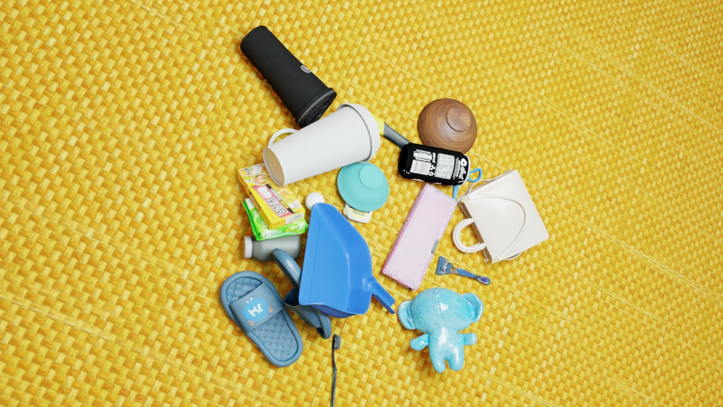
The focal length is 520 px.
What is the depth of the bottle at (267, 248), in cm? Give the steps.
Edge pixels: (243, 248), (300, 248)
Physical size parallel to the image plane ≈ 11.3 cm
Size in pixels = 300 - 243 = 57 px
Depth = focal length × physical size / size in pixels = 520 × 11.3 / 57 = 103.1 cm
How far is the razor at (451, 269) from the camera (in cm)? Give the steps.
Edge pixels: (436, 267), (490, 279)
Physical size parallel to the image plane ≈ 12.6 cm
Size in pixels = √((490 - 436)² + (279 - 267)²) = 55 px
Depth = focal length × physical size / size in pixels = 520 × 12.6 / 55 = 119.1 cm
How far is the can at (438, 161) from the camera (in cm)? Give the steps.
Edge pixels: (398, 158), (469, 171)
Physical size parallel to the image plane ≈ 16.0 cm
Size in pixels = √((469 - 398)² + (171 - 158)²) = 72 px
Depth = focal length × physical size / size in pixels = 520 × 16.0 / 72 = 115.6 cm
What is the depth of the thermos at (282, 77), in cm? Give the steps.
Edge pixels: (244, 37), (322, 114)
Physical size parallel to the image plane ≈ 23.1 cm
Size in pixels = √((322 - 244)² + (114 - 37)²) = 110 px
Depth = focal length × physical size / size in pixels = 520 × 23.1 / 110 = 109.2 cm
